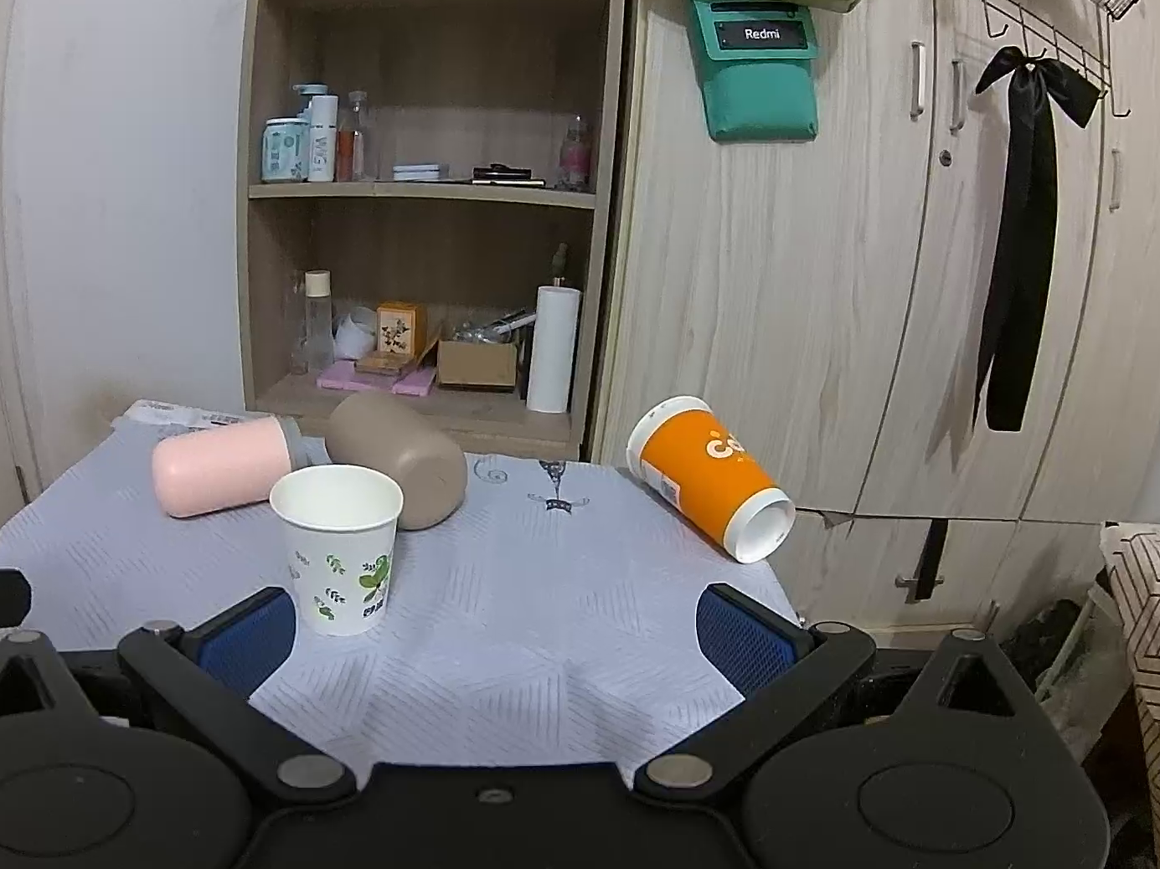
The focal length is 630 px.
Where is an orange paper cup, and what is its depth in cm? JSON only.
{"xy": [684, 454], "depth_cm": 46.8}
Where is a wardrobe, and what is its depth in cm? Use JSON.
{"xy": [805, 287], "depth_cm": 66.2}
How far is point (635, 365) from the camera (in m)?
0.729
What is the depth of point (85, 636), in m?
0.297
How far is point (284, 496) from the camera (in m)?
0.332
